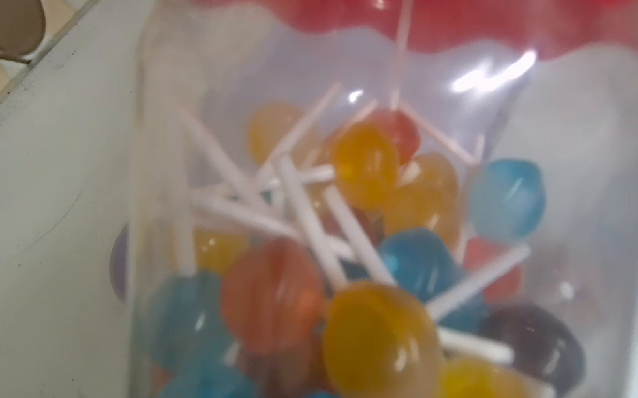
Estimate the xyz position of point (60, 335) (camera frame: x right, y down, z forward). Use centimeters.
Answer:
(-18.8, 9.2, 34.2)

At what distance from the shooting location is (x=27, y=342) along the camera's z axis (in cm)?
34.6

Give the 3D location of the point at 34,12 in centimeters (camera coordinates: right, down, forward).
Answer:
(-28.6, -17.9, 45.0)

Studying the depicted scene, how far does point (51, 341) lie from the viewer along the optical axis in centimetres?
34.2

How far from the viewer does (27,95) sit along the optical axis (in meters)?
0.431

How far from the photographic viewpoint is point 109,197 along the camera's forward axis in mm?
372

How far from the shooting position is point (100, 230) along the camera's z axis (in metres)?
0.363

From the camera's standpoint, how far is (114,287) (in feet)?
1.129

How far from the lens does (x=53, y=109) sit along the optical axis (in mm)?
418

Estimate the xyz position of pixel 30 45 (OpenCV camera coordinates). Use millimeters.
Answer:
(-296, -151, 462)

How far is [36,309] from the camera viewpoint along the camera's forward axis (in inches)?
13.91

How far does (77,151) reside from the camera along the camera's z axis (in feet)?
1.297
